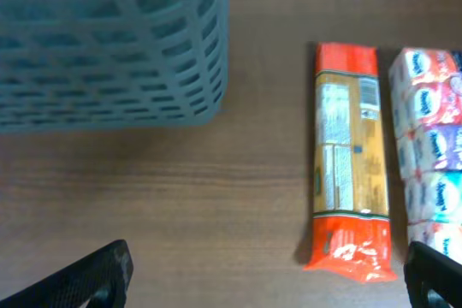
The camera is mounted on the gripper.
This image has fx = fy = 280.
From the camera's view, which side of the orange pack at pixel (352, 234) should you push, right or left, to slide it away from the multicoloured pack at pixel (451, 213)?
right
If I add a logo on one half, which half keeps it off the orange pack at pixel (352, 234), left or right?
left
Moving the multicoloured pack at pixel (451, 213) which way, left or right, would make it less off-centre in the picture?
left
